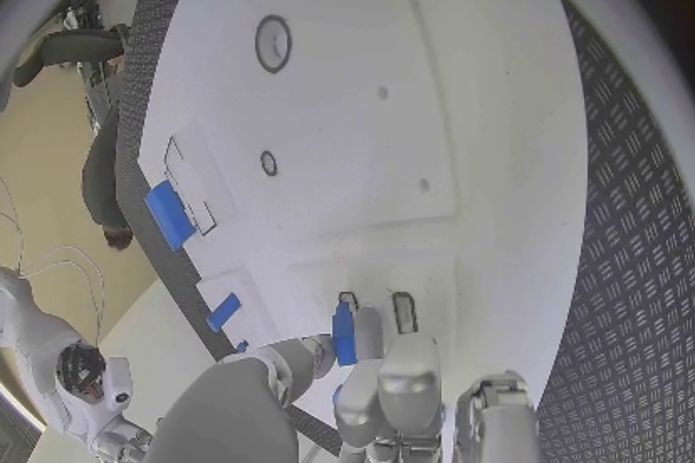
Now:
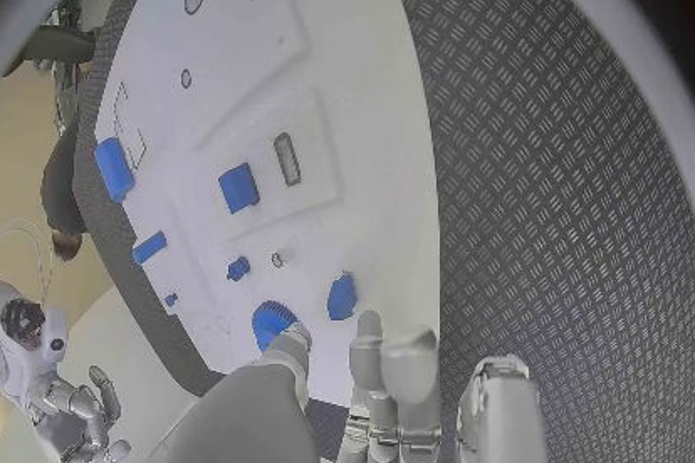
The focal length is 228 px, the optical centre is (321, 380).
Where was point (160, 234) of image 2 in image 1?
[232, 296]
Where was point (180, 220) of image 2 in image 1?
[256, 288]
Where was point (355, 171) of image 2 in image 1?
[475, 348]
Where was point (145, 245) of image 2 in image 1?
[218, 312]
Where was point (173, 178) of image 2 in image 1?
[248, 249]
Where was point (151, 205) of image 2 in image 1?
[218, 258]
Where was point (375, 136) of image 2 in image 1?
[505, 330]
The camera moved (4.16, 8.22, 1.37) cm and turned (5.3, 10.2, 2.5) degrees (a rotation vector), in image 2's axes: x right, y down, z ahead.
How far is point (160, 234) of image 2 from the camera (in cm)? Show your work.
In image 1: (232, 296)
Lens distortion: too large to triangulate
Depth ≈ 19.3 cm
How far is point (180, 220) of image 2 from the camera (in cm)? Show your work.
In image 1: (256, 288)
Lens distortion: too large to triangulate
Depth ≈ 18.7 cm
